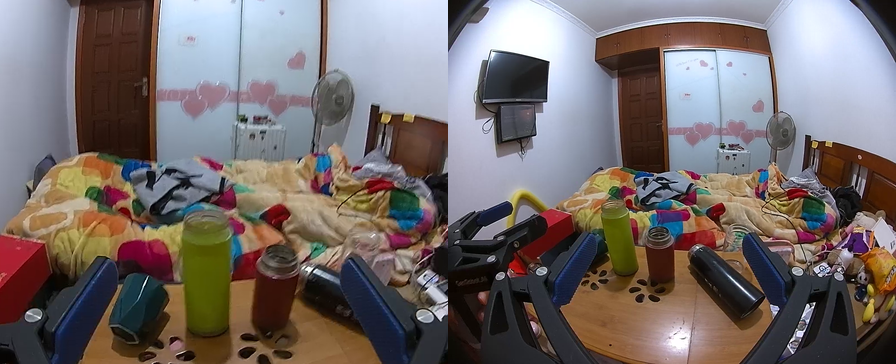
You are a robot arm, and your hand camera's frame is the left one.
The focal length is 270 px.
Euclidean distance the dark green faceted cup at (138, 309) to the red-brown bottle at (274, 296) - 180 mm
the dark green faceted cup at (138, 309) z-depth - 311 mm
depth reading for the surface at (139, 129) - 2743 mm
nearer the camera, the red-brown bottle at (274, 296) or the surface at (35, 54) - the red-brown bottle at (274, 296)
